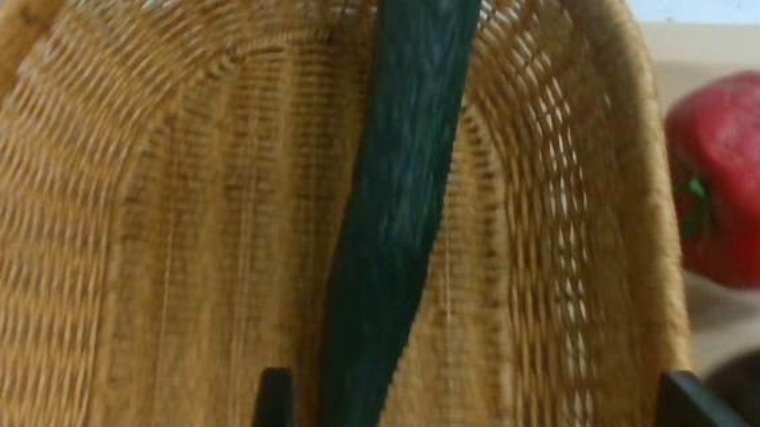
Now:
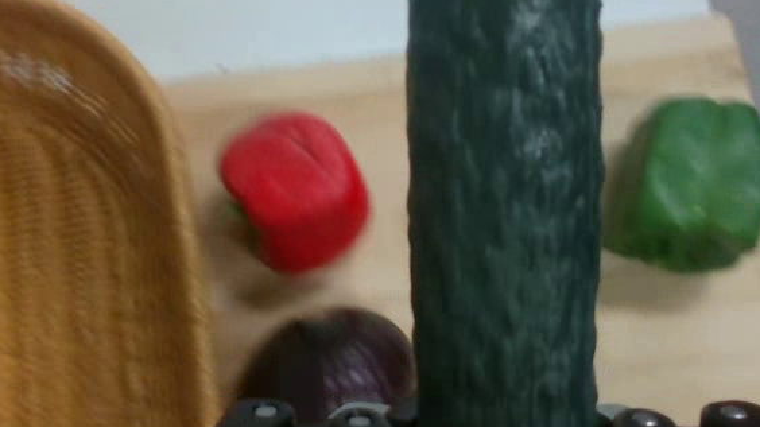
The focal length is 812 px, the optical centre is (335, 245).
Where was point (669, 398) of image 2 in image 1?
out of view
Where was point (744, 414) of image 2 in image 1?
out of view
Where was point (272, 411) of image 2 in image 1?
on the gripper
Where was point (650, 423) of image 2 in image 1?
out of view
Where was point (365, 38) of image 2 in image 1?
out of view
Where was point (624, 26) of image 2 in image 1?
out of view
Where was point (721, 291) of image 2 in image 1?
out of view
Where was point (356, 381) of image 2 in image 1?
out of view
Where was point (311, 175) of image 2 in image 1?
out of view
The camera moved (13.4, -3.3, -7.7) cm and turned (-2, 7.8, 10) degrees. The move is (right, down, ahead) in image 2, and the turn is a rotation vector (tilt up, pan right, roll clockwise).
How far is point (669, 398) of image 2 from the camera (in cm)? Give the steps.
Match in image 1: out of view, so can't triangulate
Estimated depth ≈ 41.1 cm
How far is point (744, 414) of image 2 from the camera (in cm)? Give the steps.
Match in image 1: out of view, so can't triangulate
Estimated depth ≈ 14.1 cm
